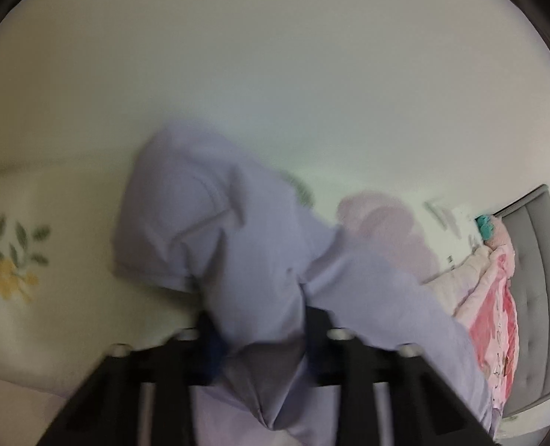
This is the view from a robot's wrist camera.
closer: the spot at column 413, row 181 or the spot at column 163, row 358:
The spot at column 163, row 358.
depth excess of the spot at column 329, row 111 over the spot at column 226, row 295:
8cm.
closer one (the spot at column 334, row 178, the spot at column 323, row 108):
The spot at column 323, row 108.
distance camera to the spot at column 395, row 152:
25cm.
